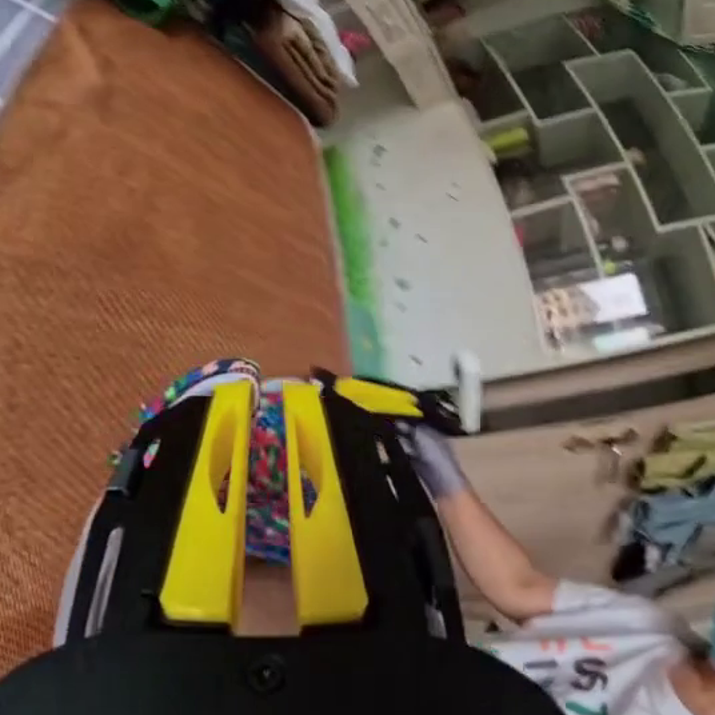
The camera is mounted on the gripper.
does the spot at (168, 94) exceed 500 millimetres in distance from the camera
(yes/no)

Yes.

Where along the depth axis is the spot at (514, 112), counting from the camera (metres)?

Around 2.41 metres.

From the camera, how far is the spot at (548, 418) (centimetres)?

Around 232 centimetres.

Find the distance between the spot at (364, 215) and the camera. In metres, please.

Around 2.77 metres.

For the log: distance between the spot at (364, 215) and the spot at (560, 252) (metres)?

Around 1.42 metres.

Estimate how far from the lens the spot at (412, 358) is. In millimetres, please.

Around 2557 millimetres.

